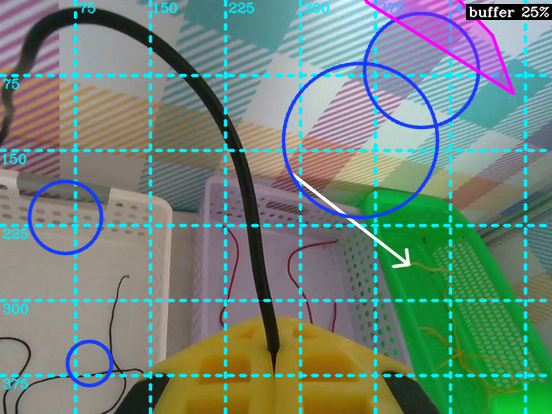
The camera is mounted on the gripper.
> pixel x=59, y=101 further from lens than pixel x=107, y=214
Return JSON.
{"answer": false}
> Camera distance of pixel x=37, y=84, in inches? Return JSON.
{"answer_in": 12}
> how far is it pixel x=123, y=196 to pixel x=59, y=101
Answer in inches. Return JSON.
{"answer_in": 4}
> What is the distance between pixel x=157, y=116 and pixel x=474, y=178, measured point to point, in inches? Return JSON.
{"answer_in": 21}
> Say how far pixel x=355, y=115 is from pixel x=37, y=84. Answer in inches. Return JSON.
{"answer_in": 13}
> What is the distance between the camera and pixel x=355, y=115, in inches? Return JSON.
{"answer_in": 16}
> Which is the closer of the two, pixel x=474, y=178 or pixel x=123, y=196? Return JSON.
{"answer": "pixel x=123, y=196"}
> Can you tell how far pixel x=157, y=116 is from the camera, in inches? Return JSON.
{"answer_in": 14}
